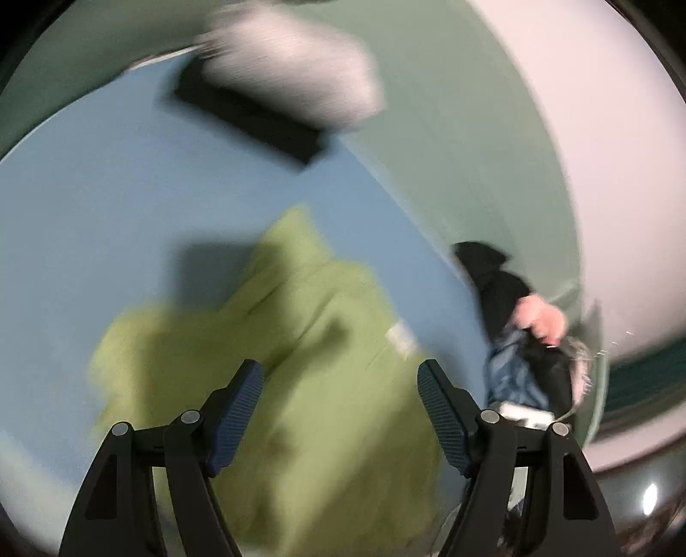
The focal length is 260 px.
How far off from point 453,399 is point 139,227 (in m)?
0.22

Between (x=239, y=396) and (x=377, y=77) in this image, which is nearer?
(x=239, y=396)

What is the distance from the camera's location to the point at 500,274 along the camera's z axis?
22.35 inches

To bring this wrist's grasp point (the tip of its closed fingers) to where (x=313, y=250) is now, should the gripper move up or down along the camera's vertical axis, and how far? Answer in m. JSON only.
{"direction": "up", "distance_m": 0.071}

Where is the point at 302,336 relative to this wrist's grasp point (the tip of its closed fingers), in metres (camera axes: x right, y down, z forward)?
(-0.034, 0.007, 0.088)

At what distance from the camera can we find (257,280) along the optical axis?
0.681 ft

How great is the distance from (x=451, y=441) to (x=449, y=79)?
1.645ft

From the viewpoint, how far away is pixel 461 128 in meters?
0.38

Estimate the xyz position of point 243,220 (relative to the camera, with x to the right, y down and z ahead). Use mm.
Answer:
(-88, -58, 216)

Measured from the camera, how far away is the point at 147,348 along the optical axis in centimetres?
13.0

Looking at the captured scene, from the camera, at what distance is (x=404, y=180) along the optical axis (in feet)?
1.57

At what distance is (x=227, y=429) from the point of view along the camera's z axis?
74mm

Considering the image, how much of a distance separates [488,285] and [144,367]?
665 millimetres

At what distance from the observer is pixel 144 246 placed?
147mm

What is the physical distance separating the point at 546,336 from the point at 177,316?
77.9 cm

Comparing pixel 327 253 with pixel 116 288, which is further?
pixel 327 253

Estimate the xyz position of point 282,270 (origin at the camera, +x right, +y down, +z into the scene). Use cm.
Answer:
(-5.3, -1.4, 22.7)

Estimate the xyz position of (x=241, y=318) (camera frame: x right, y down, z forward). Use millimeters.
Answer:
(-77, 25, 190)

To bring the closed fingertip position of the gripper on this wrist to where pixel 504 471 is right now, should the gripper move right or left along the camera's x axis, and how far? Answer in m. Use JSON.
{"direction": "right", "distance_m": 0.045}

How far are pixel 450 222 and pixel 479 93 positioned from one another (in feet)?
0.94

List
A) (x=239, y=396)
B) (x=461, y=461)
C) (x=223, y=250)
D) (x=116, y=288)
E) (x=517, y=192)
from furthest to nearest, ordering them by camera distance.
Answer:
1. (x=517, y=192)
2. (x=223, y=250)
3. (x=116, y=288)
4. (x=239, y=396)
5. (x=461, y=461)

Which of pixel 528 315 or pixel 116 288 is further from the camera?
pixel 528 315

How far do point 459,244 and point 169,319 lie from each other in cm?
57.3

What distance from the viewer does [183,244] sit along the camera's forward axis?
17.1 cm

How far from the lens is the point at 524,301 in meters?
0.56

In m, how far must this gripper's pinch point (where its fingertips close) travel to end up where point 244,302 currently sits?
0.10

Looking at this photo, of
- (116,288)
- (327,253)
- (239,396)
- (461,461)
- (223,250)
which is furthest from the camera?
(327,253)
